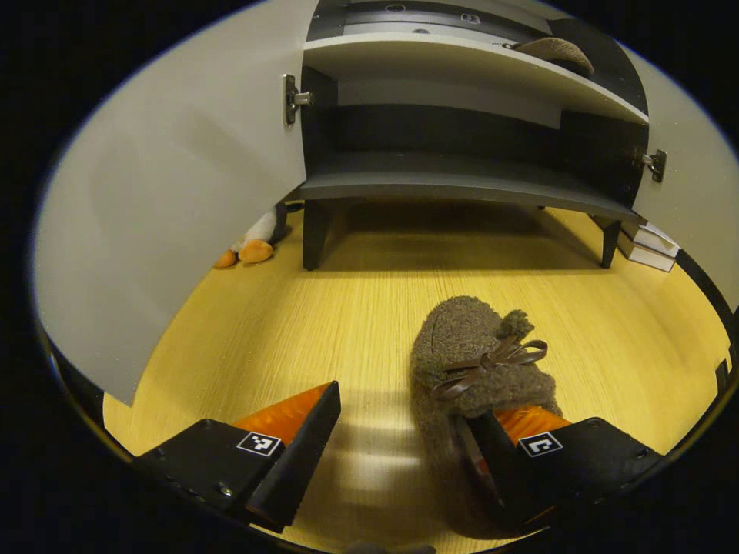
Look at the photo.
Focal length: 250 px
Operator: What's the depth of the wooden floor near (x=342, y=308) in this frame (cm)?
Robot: 28.1 centimetres
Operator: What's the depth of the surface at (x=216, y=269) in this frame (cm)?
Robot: 39.9 centimetres
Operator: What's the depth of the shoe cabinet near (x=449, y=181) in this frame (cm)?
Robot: 23.4 centimetres
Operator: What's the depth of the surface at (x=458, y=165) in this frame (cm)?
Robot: 29.5 centimetres
